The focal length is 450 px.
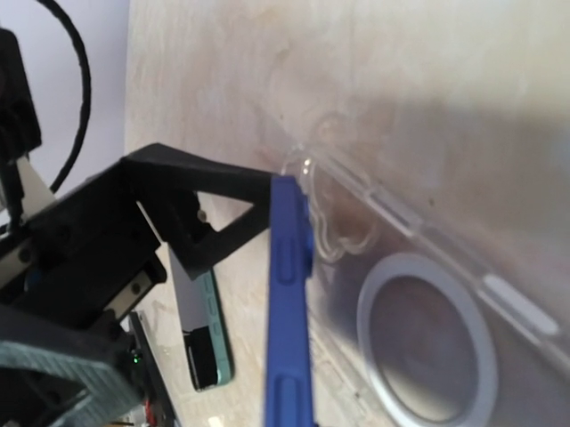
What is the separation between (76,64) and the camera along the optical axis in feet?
1.809

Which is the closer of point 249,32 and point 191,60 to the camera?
point 249,32

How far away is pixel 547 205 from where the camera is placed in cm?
8.8

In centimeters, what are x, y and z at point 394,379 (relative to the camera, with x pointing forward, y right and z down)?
(13.6, 3.6, 5.2)

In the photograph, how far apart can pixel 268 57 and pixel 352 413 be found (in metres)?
0.152

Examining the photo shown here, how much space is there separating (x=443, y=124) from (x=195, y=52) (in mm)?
220

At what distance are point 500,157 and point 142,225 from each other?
0.167 metres

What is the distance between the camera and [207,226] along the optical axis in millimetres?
221

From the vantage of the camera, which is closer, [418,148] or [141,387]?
[141,387]

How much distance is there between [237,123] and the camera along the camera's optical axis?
234 mm

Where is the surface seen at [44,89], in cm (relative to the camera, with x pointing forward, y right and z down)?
(54.6, -31.1, -16.4)

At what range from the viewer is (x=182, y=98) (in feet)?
1.062

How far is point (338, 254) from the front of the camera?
6.30 inches

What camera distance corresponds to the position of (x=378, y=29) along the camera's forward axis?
0.131 m

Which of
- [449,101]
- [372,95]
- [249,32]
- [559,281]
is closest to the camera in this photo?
[559,281]

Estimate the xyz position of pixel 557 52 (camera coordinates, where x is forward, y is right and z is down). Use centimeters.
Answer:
(8.2, 5.7, -3.3)

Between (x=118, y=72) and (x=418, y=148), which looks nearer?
(x=418, y=148)

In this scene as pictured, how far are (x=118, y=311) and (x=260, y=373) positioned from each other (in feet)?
0.266

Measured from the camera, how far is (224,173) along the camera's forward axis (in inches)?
7.03

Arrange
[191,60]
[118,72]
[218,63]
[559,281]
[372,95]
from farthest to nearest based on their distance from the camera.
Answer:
[118,72] > [191,60] > [218,63] > [372,95] > [559,281]

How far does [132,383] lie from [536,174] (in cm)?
10.2

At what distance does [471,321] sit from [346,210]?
60 mm

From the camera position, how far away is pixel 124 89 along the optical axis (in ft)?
1.957
